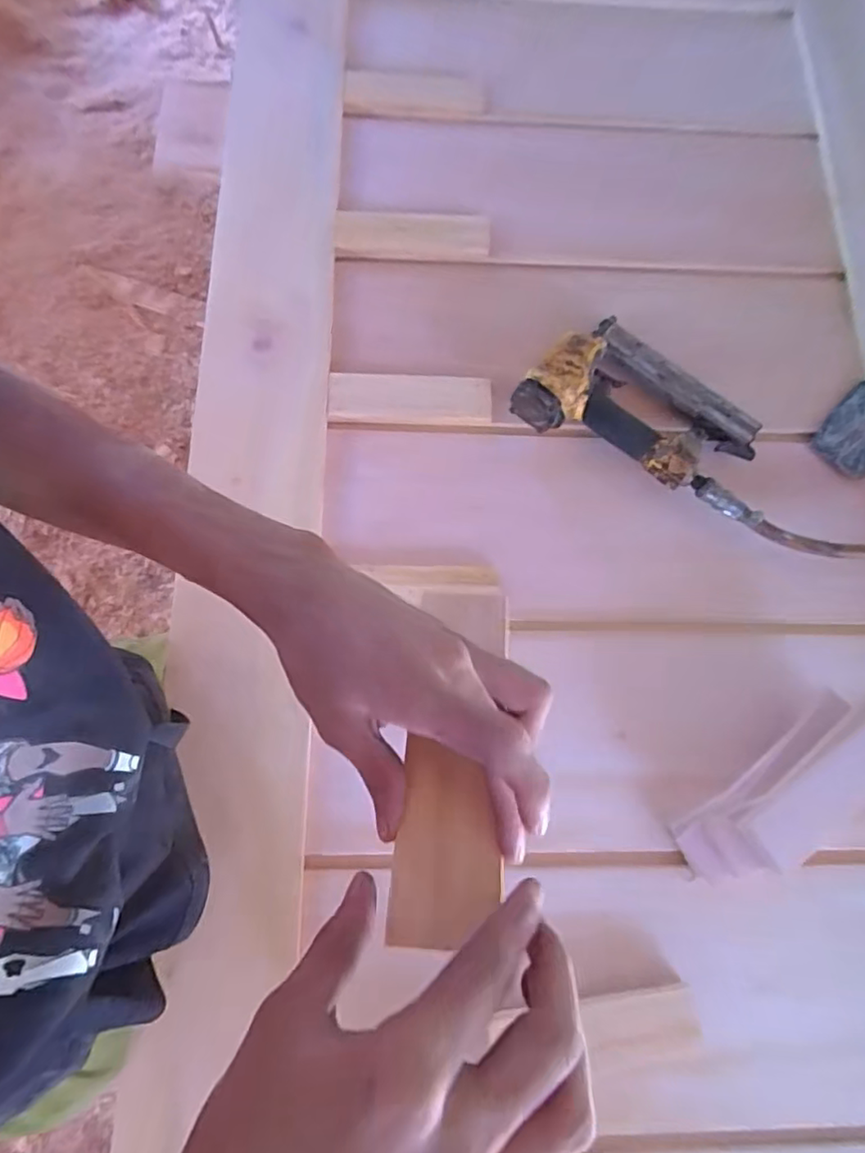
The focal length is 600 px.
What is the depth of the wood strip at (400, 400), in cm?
64.9
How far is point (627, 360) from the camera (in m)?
0.603
